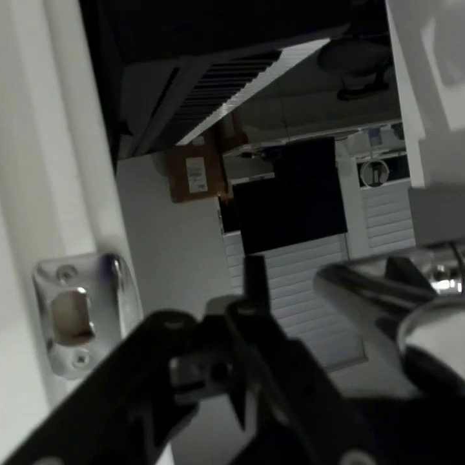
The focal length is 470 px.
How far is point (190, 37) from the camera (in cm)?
52.8
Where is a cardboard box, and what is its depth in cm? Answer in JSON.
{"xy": [198, 168], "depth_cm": 300.7}
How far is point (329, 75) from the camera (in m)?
3.057
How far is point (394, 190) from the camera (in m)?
3.746
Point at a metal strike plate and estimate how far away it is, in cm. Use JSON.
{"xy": [105, 291], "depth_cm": 22.0}
